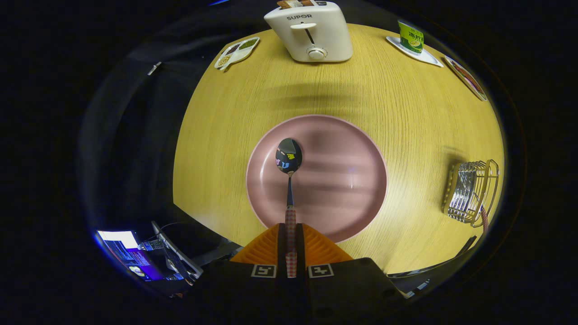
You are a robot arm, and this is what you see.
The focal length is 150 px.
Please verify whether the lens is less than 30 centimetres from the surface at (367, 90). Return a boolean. True
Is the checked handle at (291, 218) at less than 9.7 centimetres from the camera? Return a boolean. False
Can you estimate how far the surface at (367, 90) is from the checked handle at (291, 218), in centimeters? 25.7
